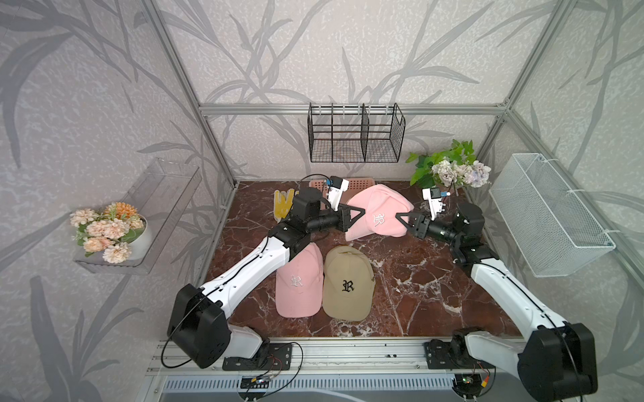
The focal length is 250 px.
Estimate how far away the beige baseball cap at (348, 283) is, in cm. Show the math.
Actual size ~ 18.7 cm
Opposite edges: (322, 283), (375, 283)
Apparent size = 375 - 322 = 53 px
Depth = focal length * actual size / apparent size = 250 * 18.7 / 53 = 88.2 cm
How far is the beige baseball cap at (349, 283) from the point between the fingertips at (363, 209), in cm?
27.6
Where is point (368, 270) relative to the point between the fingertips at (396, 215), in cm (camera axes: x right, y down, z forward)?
-7.3, 19.9, 10.8
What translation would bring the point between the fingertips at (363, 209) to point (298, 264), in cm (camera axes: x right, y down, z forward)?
-20.8, 18.9, 9.4
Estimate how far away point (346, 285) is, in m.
0.827
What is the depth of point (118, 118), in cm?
63.8
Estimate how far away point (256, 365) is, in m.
0.667
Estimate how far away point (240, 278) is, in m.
0.466
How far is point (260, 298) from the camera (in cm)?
86.2
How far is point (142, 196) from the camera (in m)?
0.712
